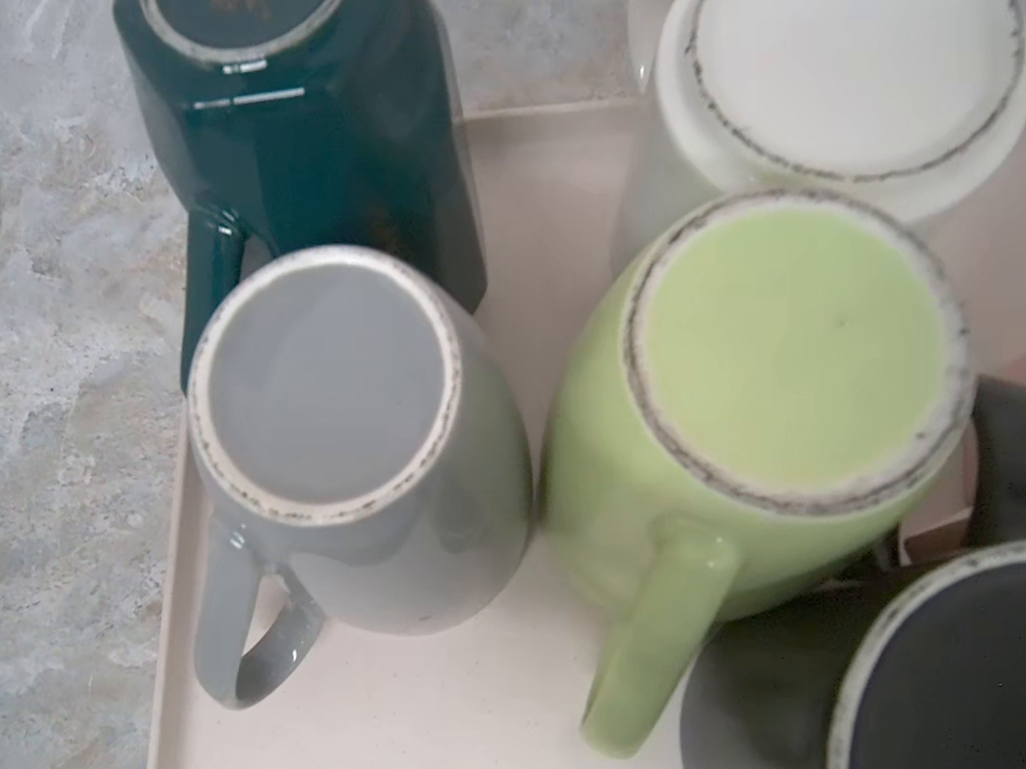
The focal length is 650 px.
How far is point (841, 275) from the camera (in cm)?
11.7
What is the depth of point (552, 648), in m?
0.212
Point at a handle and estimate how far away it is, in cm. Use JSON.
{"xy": [655, 639], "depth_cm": 13.1}
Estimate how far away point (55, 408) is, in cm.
26.0
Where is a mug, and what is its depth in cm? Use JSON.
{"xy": [282, 37], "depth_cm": 12.9}
